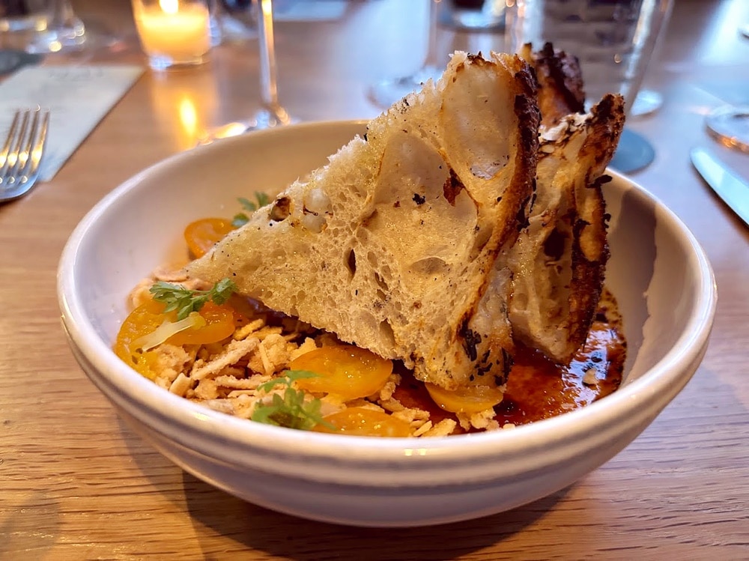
Along its longest axis, the yellow cherry tomato slice at (157, 317) measures 35 mm.
The true width of the yellow cherry tomato slice at (157, 317) is 20 mm.
From the image, the width of the grilled sourdough slice at (406, 226) is estimated at 70 mm.
The grilled sourdough slice at (406, 226) and the yellow cherry tomato slice at (157, 317) sit about 76 mm from each other.
